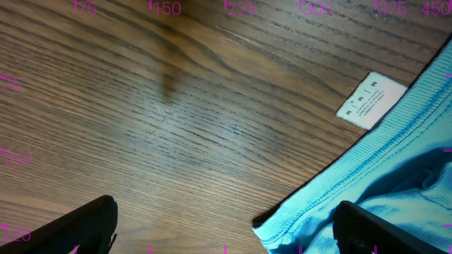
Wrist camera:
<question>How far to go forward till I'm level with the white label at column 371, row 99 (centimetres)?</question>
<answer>Roughly 3.8cm.</answer>
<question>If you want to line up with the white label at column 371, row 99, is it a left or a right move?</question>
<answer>Right.</answer>
